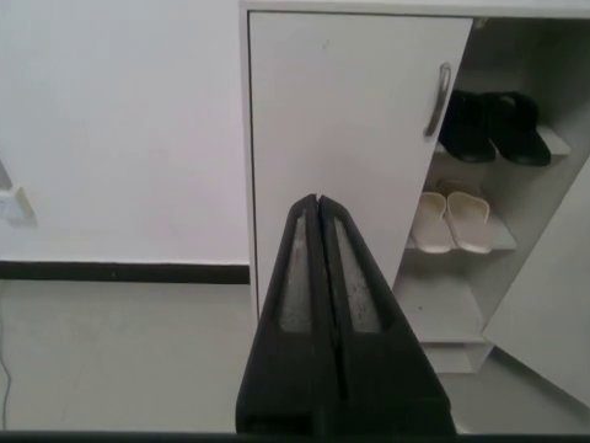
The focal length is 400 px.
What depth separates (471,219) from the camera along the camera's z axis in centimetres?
87.3

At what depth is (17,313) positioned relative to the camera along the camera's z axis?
1.088 meters

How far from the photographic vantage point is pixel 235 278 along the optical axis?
116.8 centimetres

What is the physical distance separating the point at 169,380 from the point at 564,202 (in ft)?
3.008

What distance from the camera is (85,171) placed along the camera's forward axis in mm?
939

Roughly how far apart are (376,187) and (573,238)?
36.3 centimetres

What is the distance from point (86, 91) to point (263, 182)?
483 millimetres

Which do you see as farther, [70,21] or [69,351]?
[69,351]

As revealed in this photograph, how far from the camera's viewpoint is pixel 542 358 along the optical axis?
85.5 cm

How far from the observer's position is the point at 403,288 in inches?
40.23

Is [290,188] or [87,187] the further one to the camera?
[87,187]

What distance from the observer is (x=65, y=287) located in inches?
45.23

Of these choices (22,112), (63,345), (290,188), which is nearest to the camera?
(290,188)

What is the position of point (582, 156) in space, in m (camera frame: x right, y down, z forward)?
(0.453, -0.102, 0.650)

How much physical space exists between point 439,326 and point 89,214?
909 mm

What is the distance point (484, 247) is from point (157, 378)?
80.6cm

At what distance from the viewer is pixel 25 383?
960 mm

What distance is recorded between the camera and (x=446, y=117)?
718mm

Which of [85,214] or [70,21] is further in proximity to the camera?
[85,214]

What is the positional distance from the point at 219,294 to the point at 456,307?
2.076ft

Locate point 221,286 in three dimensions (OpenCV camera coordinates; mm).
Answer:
(-214, 188, 1175)

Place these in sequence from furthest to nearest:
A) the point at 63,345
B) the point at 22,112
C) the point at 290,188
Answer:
the point at 63,345 → the point at 22,112 → the point at 290,188

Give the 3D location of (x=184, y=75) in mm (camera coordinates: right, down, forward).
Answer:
(-219, -289, 803)
